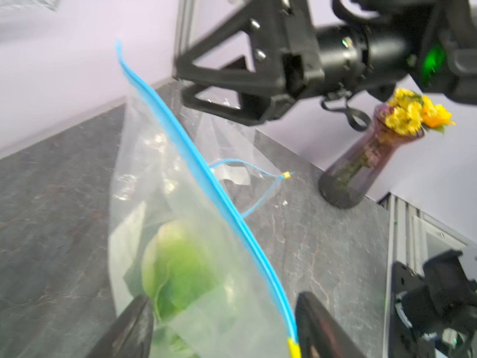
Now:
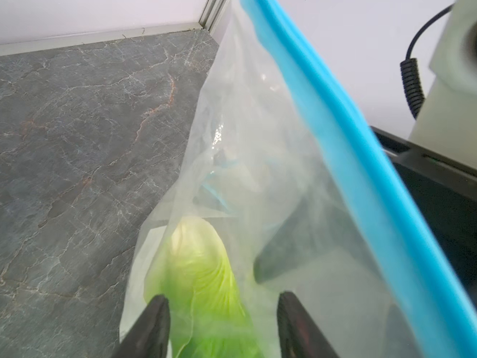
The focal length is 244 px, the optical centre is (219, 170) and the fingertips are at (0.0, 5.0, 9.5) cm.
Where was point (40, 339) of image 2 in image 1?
[77, 327]
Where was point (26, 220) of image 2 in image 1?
[57, 250]
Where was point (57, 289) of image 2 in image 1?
[85, 292]
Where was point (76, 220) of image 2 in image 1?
[92, 244]
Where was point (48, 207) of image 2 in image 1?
[71, 239]
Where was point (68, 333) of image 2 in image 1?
[96, 321]
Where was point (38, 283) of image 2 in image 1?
[70, 290]
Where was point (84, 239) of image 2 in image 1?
[99, 256]
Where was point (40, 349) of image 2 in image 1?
[78, 334]
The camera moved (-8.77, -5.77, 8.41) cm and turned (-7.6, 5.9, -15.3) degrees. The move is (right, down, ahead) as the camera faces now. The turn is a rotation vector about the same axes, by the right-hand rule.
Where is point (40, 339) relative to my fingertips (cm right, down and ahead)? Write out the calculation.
Same point in image 1: (77, 327)
Lens distortion: small
With the camera's turn undone = (77, 327) rotated by (7.6, -5.9, 15.3) degrees = (18, 249)
Disparity in y = 249 - 339 = -90 px
Pixels from centre = 249 - 170 = 79 px
Depth = (focal length * move down - pixels from centre * move ahead) / disparity = (244 * (-5.77) - 79 * 8.41) / (-90) = (-1407.88 - 664.39) / (-90) = -2072.27 / (-90) = 23.0 cm
Right of the camera: about -17.0 cm
Down from the camera: about 15.0 cm
From the fingertips = (right, down, depth) - fingertips = (-17.0, 15.0, 23.0) - (0.0, 5.0, 9.5) = (-17.0, 10.0, 13.5) cm
Would closing now pinch that exact spot? no
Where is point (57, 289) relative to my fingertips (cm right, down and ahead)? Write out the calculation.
Same point in image 1: (85, 292)
Lens distortion: small
With the camera's turn undone = (85, 292) rotated by (7.6, -5.9, 15.3) degrees = (33, 218)
Disparity in y = 218 - 289 = -71 px
Pixels from centre = 218 - 170 = 48 px
Depth = (focal length * move down - pixels from centre * move ahead) / disparity = (244 * (-5.77) - 48 * 8.41) / (-71) = (-1407.88 - 403.68) / (-71) = -1811.56 / (-71) = 25.5 cm
Right of the camera: about -16.9 cm
Down from the camera: about 11.7 cm
From the fingertips = (right, down, depth) - fingertips = (-16.9, 11.7, 25.5) - (0.0, 5.0, 9.5) = (-16.9, 6.7, 16.0) cm
Would closing now pinch that exact spot? no
